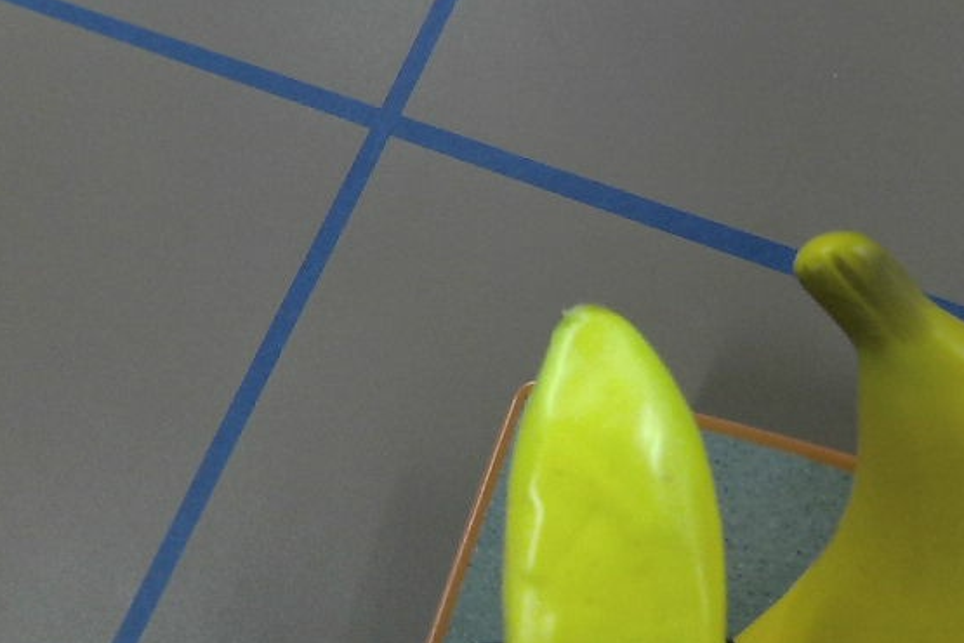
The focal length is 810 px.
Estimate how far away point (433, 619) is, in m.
0.289
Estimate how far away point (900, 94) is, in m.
0.303
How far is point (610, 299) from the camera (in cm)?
30.6
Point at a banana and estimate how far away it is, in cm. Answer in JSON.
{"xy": [614, 543], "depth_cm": 12.6}
